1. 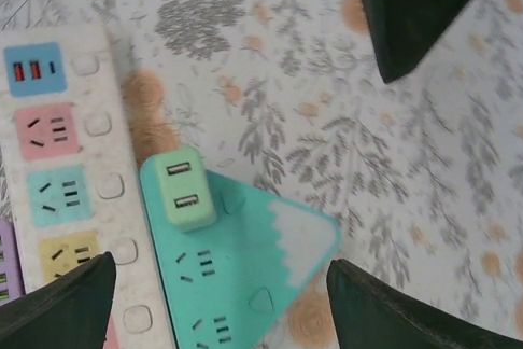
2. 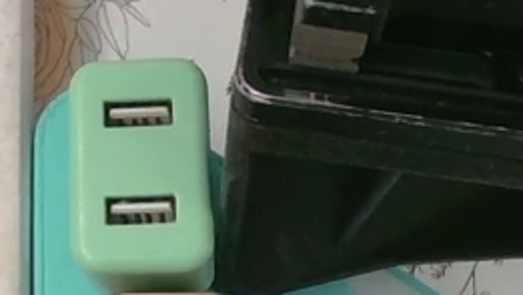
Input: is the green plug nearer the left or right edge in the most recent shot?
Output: Left
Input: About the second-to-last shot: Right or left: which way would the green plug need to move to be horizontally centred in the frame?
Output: Right
